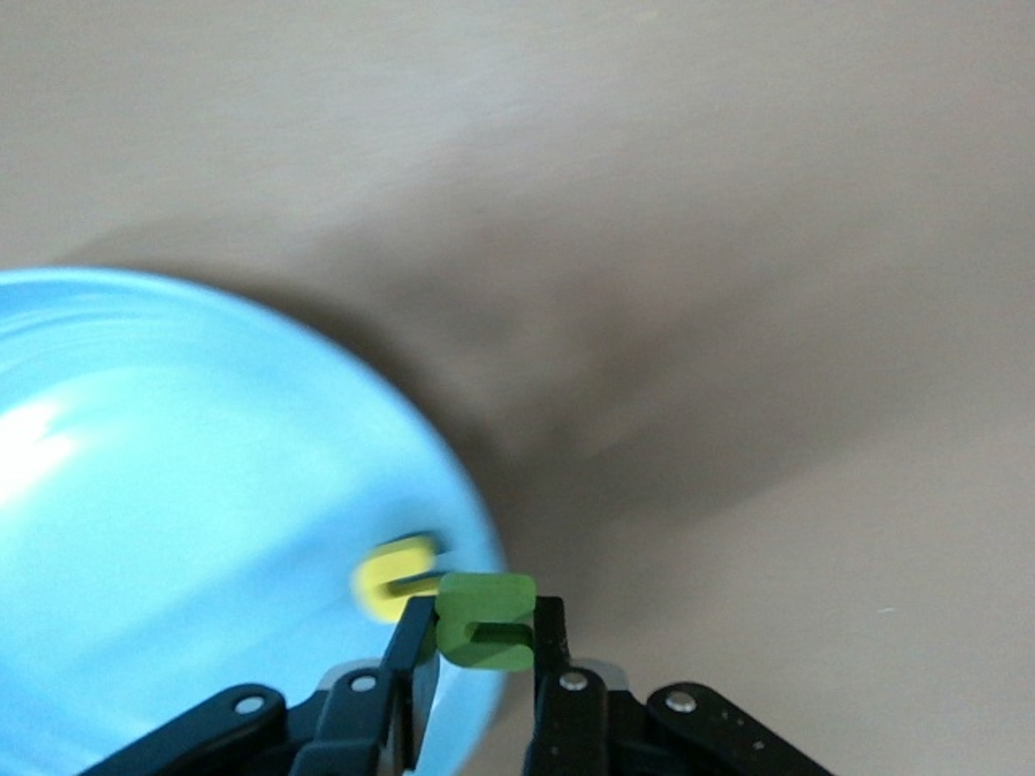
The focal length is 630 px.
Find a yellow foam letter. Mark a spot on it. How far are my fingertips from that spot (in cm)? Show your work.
Where the fingertips would meet: pixel (483, 632), depth ≈ 16.4 cm
Yellow foam letter: pixel (392, 577), depth ≈ 18.2 cm
Ahead = object depth - fingertip depth = 18.2 - 16.4 = 1.8 cm
Right of the fingertips ≈ -2.8 cm
Down from the fingertips ≈ -0.9 cm
Distance = sqrt(ahead^2 + right^2 + down^2) = sqrt(1.8^2 + (-2.8)^2 + (-0.9)^2) = 3.4 cm
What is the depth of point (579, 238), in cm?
16.7
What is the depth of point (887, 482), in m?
0.20
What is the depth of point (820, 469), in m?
0.19
